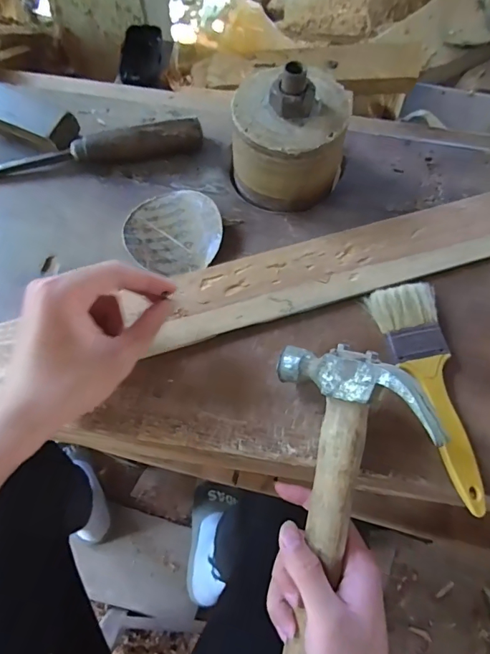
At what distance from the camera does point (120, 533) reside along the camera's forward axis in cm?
95.9

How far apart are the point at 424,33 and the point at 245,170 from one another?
131.5 centimetres

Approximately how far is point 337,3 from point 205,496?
201.2 centimetres

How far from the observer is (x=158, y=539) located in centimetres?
95.5

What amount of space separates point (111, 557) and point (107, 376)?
2.656ft

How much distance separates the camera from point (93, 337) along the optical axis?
0.290 meters

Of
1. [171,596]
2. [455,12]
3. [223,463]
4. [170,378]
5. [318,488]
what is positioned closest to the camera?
[318,488]

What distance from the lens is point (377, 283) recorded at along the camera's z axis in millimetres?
384

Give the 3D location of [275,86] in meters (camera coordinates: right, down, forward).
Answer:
(0.025, -0.197, 0.365)

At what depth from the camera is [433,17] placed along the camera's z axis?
53.79 inches

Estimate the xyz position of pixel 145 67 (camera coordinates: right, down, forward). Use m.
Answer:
(-0.139, -0.362, 0.622)

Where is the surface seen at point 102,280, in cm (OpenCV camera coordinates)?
(-9.4, -3.1, 29.3)

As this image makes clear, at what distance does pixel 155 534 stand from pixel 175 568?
3.18 inches

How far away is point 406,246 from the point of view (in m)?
0.398

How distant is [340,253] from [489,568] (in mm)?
906

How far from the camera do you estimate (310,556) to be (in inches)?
12.04

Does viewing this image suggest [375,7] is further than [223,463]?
Yes

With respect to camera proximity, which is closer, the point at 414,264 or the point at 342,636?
the point at 342,636

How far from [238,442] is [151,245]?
0.629 feet

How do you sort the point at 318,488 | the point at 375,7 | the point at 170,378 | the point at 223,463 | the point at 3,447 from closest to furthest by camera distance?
1. the point at 3,447
2. the point at 318,488
3. the point at 170,378
4. the point at 223,463
5. the point at 375,7

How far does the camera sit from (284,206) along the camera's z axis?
0.422m

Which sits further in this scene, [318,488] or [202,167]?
[202,167]

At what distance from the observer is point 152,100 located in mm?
496
